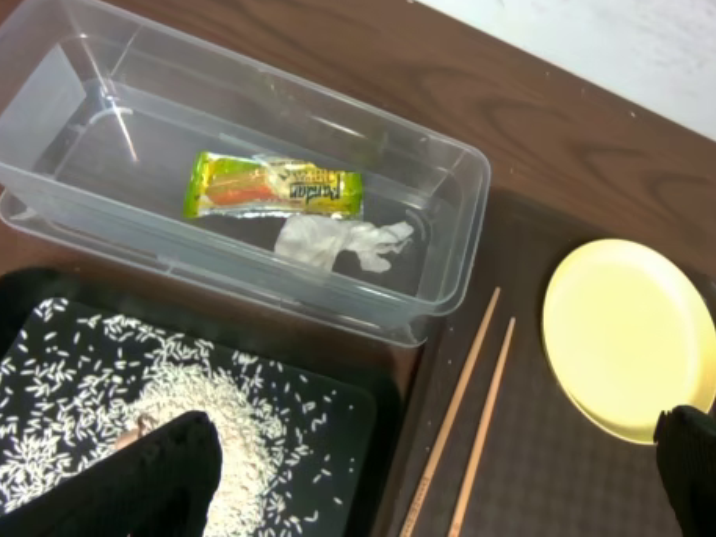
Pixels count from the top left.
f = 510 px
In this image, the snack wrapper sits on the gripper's left.
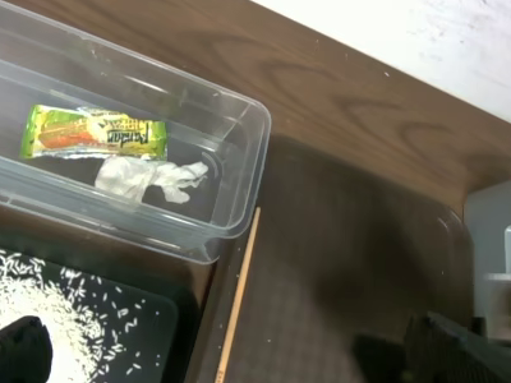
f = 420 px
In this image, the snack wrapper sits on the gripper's left.
